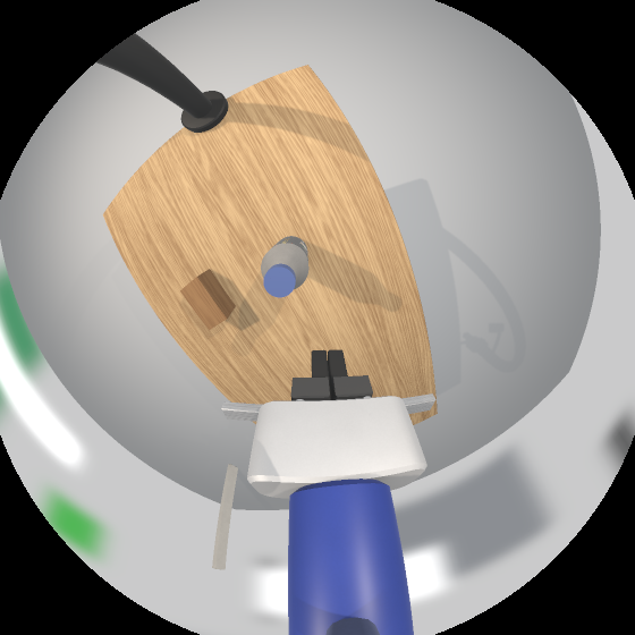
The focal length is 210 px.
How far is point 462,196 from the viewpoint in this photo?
87.7cm

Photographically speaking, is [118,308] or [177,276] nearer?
[177,276]

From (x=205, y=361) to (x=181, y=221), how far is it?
1.043 ft

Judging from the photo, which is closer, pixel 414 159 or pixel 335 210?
pixel 335 210

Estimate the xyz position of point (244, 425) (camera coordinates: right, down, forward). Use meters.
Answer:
(-0.648, 0.959, 1.618)

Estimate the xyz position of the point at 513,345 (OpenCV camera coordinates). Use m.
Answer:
(1.943, 0.276, 1.438)

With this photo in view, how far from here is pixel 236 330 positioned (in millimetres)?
417

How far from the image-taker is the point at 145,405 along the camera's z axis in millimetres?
1519

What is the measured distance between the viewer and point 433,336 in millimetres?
1292

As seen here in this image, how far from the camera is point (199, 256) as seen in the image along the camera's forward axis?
0.343 metres

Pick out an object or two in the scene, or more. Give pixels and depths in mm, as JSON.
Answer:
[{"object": "bottle", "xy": [280, 273], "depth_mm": 187}, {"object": "block", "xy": [209, 299], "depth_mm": 326}]

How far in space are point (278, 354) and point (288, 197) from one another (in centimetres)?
31.5

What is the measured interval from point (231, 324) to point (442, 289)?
3.984ft

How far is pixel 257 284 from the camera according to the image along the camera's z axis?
0.376 m

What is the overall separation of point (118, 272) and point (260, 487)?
1621 millimetres

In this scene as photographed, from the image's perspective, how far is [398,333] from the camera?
1.458 feet

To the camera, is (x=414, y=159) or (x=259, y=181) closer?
(x=259, y=181)

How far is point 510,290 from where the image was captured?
116.7 cm
